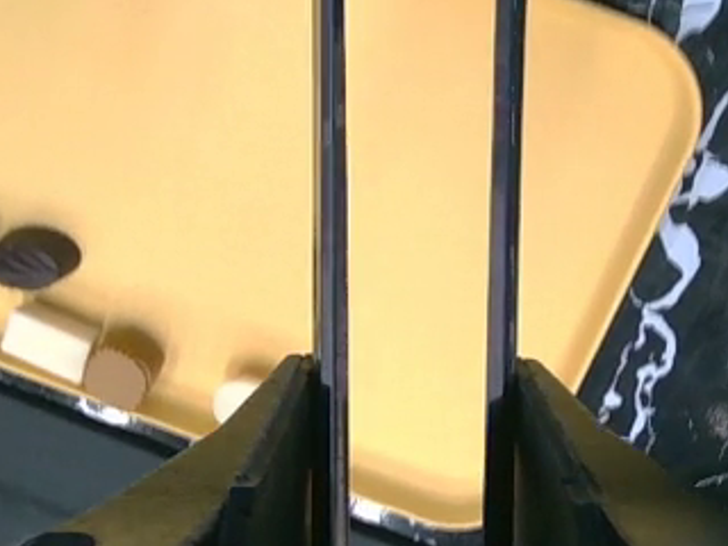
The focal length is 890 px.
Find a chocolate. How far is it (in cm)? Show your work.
Location: (32, 260)
Endpoints: (35, 226), (35, 290)
Apparent size = 290 - 226 = 64 px
True size ~ 2.6 cm
Depth = focal length * true size / apparent size = 890 * 2.6 / 64 = 36.2 cm
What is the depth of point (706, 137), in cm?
31.1
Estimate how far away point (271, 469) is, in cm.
9.7
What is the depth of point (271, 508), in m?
0.095
